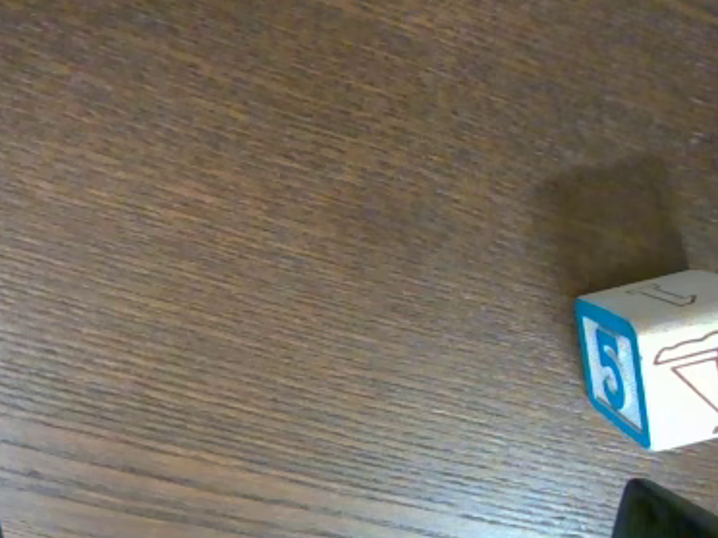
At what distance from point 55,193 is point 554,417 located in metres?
0.138

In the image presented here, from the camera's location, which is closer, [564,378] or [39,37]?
[39,37]

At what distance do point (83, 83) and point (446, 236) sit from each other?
9.3cm

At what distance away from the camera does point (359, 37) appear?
0.484ft

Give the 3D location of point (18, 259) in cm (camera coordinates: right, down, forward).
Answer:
(-8.3, -0.2, 14.7)

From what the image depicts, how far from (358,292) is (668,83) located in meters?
0.089

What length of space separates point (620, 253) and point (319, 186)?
0.253 feet

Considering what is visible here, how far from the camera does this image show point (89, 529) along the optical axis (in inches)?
6.29

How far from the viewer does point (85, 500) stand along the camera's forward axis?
158 mm

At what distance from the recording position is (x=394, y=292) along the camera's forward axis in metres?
0.158

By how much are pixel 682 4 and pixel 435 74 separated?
60 mm

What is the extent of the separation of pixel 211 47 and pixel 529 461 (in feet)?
0.433

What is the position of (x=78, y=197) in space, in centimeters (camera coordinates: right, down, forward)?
(-6.8, -1.7, 14.7)

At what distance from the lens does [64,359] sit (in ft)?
0.500

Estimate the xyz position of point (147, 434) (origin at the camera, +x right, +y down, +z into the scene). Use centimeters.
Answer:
(-5.5, 4.3, 15.7)

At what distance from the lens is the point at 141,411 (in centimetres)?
15.6

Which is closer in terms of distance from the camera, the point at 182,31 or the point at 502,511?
the point at 182,31

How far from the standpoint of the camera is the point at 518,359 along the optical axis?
6.44 inches

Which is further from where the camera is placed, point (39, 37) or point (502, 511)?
point (502, 511)

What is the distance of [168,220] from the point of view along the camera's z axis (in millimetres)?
150

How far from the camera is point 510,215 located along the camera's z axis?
157mm
